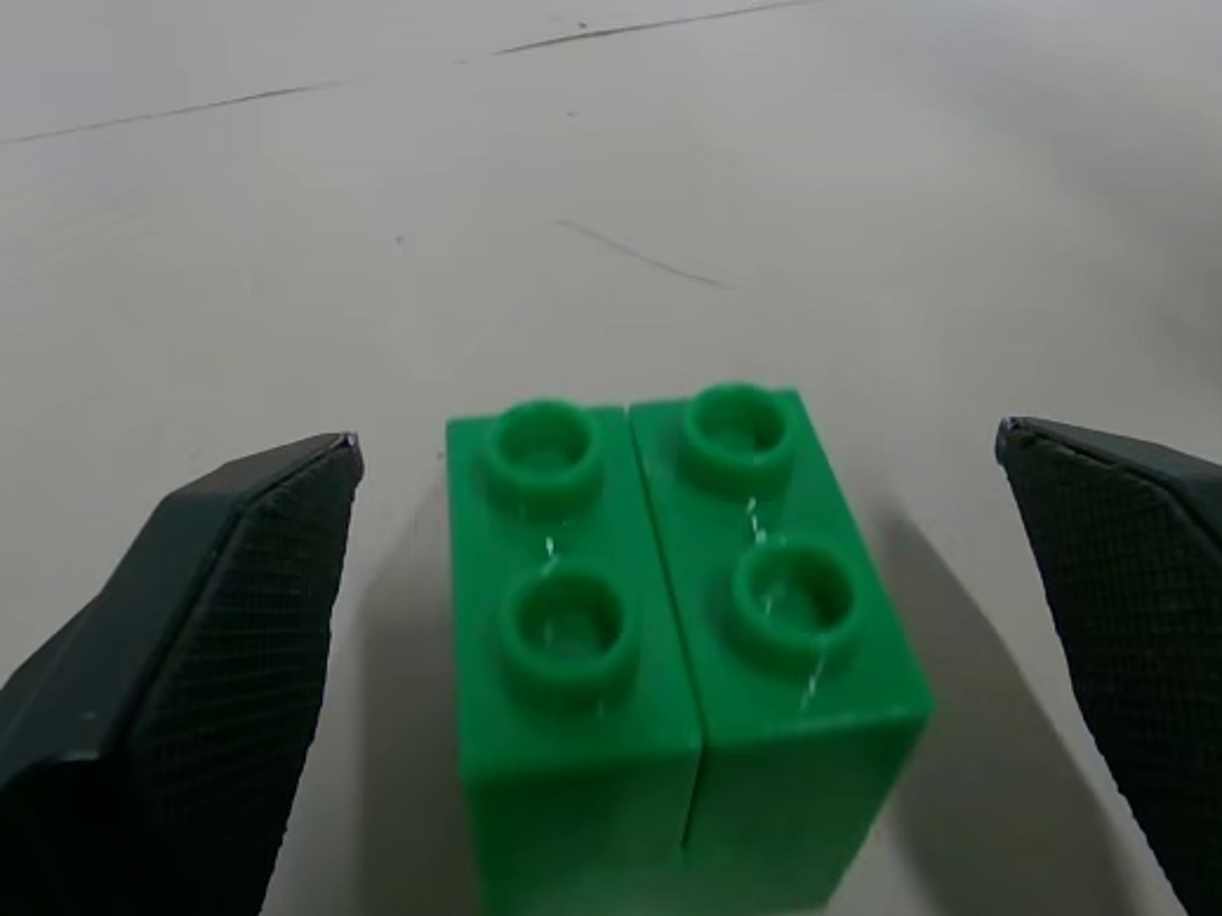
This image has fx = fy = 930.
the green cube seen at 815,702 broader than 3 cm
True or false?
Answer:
false
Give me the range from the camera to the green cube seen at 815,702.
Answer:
I'd say 70 mm.
